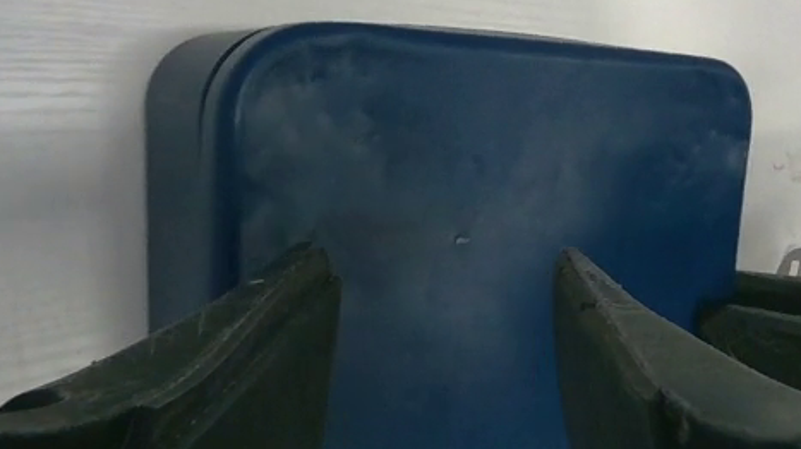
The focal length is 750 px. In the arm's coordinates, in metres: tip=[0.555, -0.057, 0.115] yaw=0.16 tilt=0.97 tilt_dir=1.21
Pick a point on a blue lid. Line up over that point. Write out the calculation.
Blue lid: at (443, 151)
Where the gripper would land: (356, 233)
Error right in the image ≈ 0.024 m
Error up in the image ≈ 0.019 m
Image right, in the arm's axes = (cos(yaw), sin(yaw)) = (cos(0.16), sin(0.16)) = (0.987, 0.159)
Image up, in the arm's axes = (-sin(yaw), cos(yaw)) = (-0.159, 0.987)
Move = error right · image right + error up · image up = 0.024 · (0.987, 0.159) + 0.019 · (-0.159, 0.987) = (0.021, 0.023) m
New position = tip + move = (0.555, -0.057) + (0.021, 0.023) = (0.576, -0.034) m
Distance to move = √(0.021² + 0.023²) = 0.031 m
Lined up before the move (within 0.02 m)? 0.031 ≥ 0.02, so no
